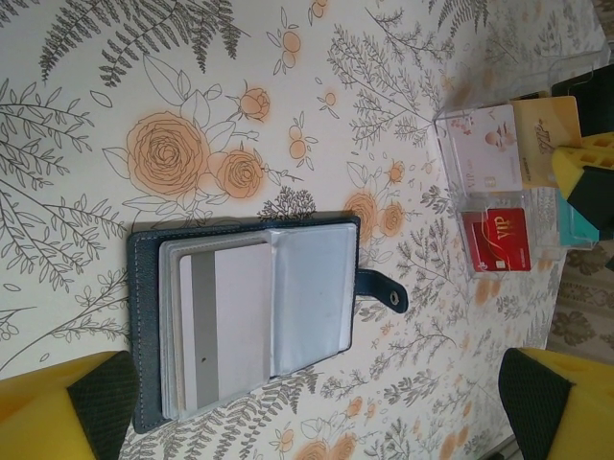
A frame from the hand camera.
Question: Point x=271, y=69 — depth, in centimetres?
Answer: 20.9 cm

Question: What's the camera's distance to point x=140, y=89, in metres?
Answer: 0.166 m

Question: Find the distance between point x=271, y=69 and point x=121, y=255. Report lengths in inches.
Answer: 5.0 in

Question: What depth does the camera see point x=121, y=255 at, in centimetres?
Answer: 17.2 cm

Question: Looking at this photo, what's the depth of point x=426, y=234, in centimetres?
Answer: 34.6 cm

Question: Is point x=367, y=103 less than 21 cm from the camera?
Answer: No

